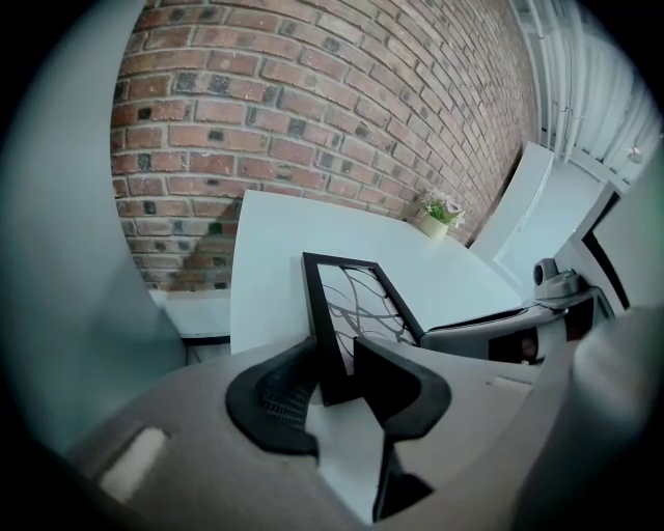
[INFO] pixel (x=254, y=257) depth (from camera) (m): 0.166
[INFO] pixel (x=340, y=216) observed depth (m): 0.382
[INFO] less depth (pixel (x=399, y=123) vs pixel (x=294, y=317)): pixel (x=294, y=317)
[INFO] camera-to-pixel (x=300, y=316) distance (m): 0.130
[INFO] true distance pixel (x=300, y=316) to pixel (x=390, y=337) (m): 0.087
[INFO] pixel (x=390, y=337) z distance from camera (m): 0.137
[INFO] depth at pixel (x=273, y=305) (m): 0.129
